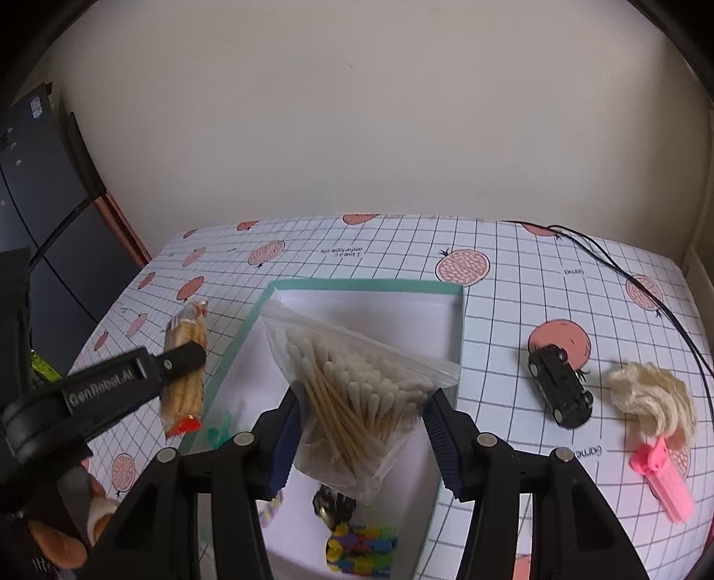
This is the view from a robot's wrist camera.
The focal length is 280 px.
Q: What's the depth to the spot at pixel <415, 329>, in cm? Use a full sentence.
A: The spot at pixel <415, 329> appears at a camera distance of 27.2 cm.
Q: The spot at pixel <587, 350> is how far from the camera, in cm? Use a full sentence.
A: From where the picture was taken, the spot at pixel <587, 350> is about 18.5 cm away.
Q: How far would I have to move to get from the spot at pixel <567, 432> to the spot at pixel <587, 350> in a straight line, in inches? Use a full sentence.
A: A straight line from the spot at pixel <567, 432> to the spot at pixel <587, 350> would be 3.3 in long.
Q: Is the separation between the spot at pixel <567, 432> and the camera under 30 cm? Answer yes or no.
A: yes
